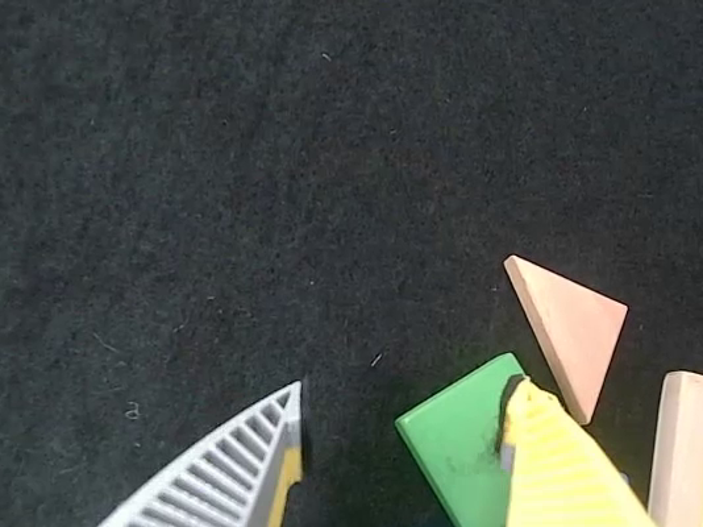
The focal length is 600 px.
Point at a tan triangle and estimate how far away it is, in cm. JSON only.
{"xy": [570, 331], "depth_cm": 16.4}
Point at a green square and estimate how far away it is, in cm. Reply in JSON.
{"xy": [450, 442], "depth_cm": 15.1}
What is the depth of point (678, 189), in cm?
17.8
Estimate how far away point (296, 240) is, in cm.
16.6
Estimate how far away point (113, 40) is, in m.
0.173
